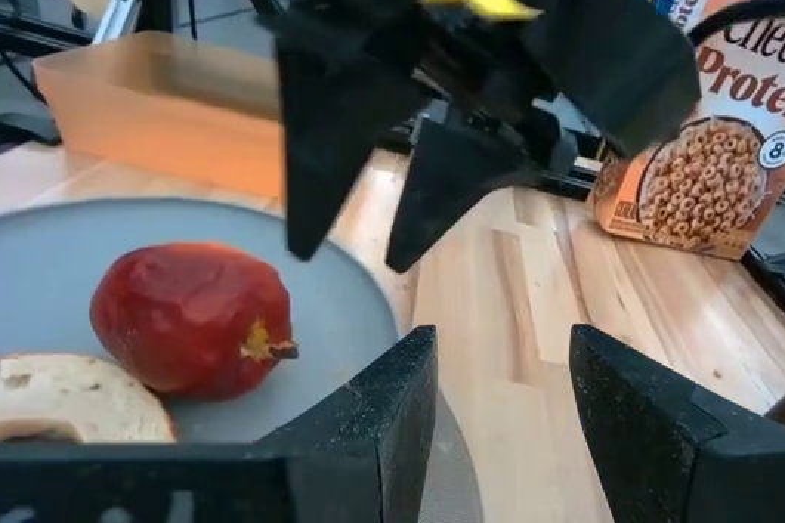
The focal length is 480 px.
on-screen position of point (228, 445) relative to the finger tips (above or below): Below
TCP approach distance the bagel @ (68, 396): 72 mm
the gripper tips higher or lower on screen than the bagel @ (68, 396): Higher
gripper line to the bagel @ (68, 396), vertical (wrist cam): Down 69 mm
